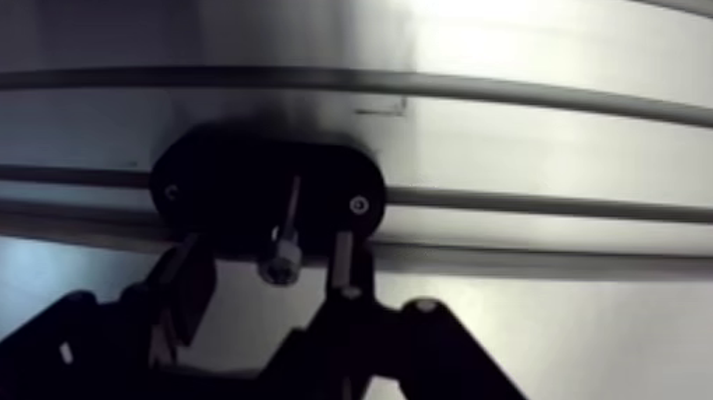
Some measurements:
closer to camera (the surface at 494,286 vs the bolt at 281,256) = The bolt at 281,256.
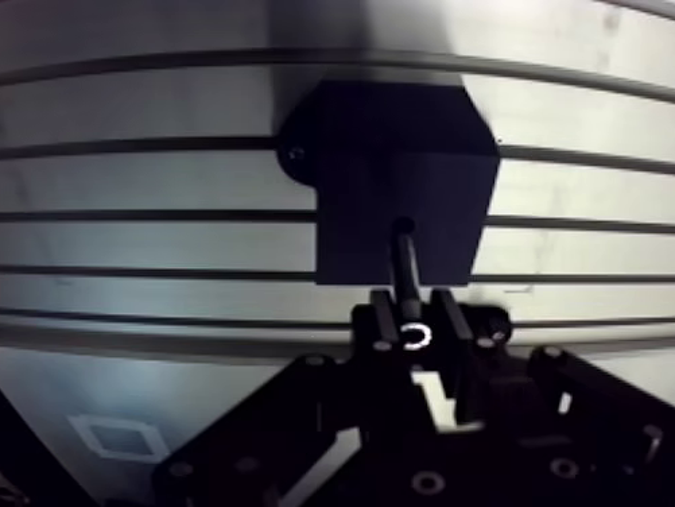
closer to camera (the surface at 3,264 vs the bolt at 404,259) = The bolt at 404,259.
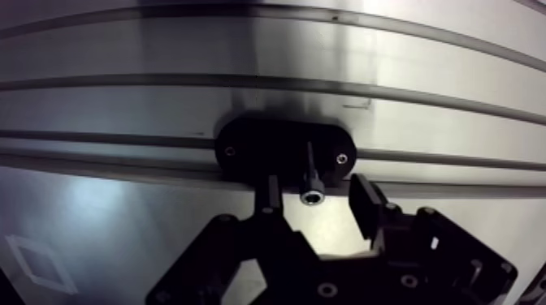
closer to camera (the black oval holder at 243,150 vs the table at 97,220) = The black oval holder.
